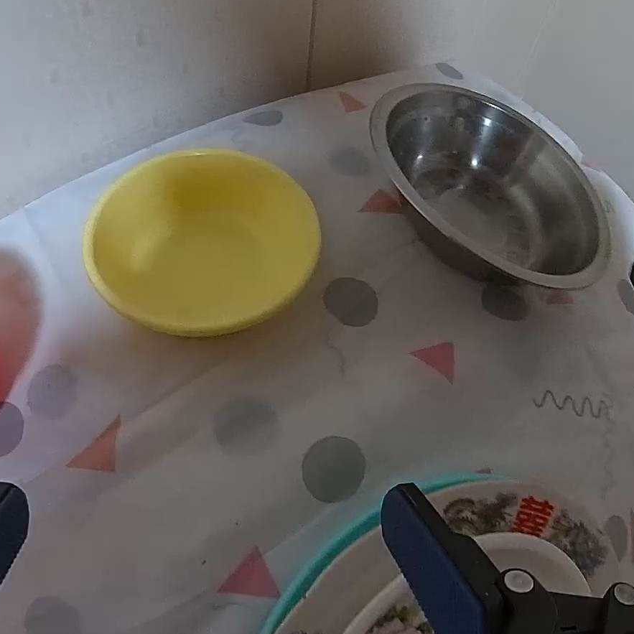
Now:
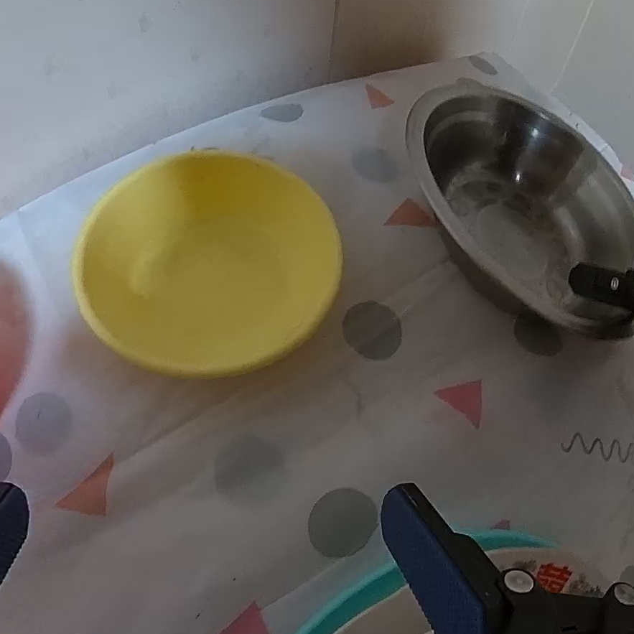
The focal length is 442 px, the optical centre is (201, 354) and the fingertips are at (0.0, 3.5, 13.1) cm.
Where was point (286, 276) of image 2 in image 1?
[271, 254]
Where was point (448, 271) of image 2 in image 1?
[418, 249]
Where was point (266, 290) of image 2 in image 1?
[254, 267]
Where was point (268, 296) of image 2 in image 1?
[256, 272]
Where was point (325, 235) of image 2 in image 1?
[305, 217]
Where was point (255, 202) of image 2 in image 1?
[242, 194]
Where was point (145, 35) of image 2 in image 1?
[141, 50]
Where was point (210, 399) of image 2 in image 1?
[205, 364]
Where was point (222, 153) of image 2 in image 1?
[213, 151]
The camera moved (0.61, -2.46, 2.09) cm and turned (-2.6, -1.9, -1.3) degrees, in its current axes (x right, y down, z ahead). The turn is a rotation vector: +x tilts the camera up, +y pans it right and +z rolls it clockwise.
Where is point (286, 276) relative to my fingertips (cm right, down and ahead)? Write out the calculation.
Same point in image 1: (271, 254)
Lens distortion: small
Corrected for the turn = (271, 254) rotated by (2.6, 1.9, 1.3) degrees = (290, 234)
Parallax in y = 234 − 276 = -42 px
Pixels from centre = 234 − 354 = -120 px
Depth = (focal length × move down − pixels from centre × move ahead) ÷ parallax = (442 × (-2.46) − (-120) × 2.09) ÷ (-42) = (-1087.32 − (-250.8)) ÷ (-42) = -836.52 ÷ (-42) = 19.9 cm
Right of the camera = (x − centre x) × depth ÷ focal length = (286 − 201) × 19.9 ÷ 442 = 3.8 cm
Down from the camera = (y − centre y) × depth ÷ focal length = (276 − 354) × 19.9 ÷ 442 = -3.5 cm
From the fingertips = (right, down, depth) − fingertips = (3.8, -3.5, 19.9) − (0.0, 3.5, 13.1) = (3.8, -7.0, 6.8) cm
Between the fingers? no
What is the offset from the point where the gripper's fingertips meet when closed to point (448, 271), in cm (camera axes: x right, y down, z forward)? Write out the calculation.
Same point in image 1: (418, 249)
Lens distortion: significant, but it mostly cancels in the depth
Corrected for the turn = (418, 249) rotated by (2.6, 1.9, 1.3) degrees = (442, 231)
Parallax in y = 231 − 271 = -40 px
Pixels from centre = 231 − 354 = -123 px
Depth = (focal length × move down − pixels from centre × move ahead) ÷ parallax = (442 × (-2.46) − (-123) × 2.09) ÷ (-40) = (-1087.32 − (-257.07)) ÷ (-40) = -830.25 ÷ (-40) = 20.8 cm
Right of the camera ≈ 13.3 cm
Down from the camera ≈ -4.5 cm
From the fingertips = (right, down, depth) − fingertips = (13.3, -4.5, 20.8) − (0.0, 3.5, 13.1) = (13.3, -8.0, 7.7) cm
Between the fingers? no
